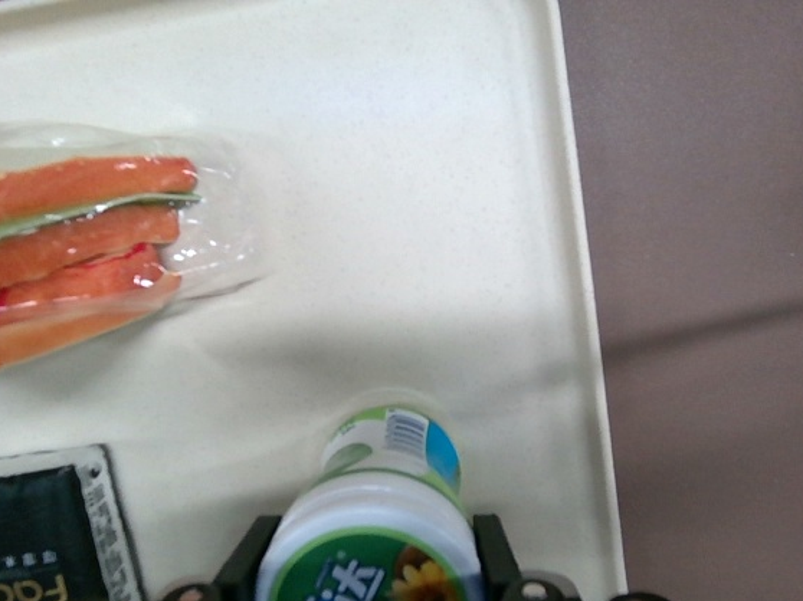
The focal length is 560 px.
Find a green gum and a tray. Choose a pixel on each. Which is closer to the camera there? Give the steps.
Green gum: pixel (374, 568), depth: about 12.6 cm
Tray: pixel (425, 214), depth: about 18.8 cm
Compare the depths: 12.6 < 18.8
Closer to the camera: green gum
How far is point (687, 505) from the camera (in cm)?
20.6
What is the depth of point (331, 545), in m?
0.12
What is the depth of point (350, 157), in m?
0.18
